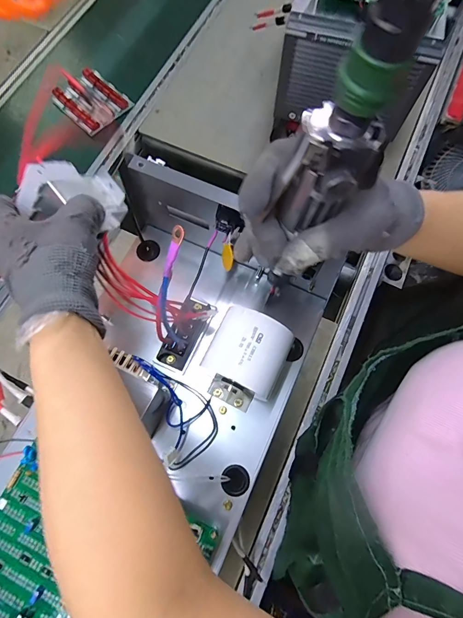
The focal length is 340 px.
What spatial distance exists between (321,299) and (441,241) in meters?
0.163

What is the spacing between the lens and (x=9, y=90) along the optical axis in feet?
2.835

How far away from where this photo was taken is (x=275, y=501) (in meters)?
0.587

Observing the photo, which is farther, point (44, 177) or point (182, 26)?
point (182, 26)

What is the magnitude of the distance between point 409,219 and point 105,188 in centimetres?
26.5

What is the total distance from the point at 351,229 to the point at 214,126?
2.415 feet

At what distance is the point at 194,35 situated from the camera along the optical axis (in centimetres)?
92.2

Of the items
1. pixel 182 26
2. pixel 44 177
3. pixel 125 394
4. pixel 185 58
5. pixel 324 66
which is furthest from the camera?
pixel 182 26

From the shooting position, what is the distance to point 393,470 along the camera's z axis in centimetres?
21.9

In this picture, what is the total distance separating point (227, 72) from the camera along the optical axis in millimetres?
900

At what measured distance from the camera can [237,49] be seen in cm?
92.2

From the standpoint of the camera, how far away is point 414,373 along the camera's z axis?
0.265 m

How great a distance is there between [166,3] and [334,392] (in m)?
1.139

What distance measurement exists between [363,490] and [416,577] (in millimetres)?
55

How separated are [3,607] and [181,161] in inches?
32.71

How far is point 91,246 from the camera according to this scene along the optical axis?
0.256 meters

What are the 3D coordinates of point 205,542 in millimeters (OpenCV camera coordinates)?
(-25, 224, 330)

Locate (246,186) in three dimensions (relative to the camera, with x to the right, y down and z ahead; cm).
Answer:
(0.9, -7.5, 21.0)

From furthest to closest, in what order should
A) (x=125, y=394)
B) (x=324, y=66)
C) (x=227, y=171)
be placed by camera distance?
(x=227, y=171), (x=324, y=66), (x=125, y=394)

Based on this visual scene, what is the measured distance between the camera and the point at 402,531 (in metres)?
0.189

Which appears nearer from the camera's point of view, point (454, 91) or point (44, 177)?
point (44, 177)

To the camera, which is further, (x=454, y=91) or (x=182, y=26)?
(x=182, y=26)

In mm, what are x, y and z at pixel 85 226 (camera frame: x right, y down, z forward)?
(-108, -61, 254)
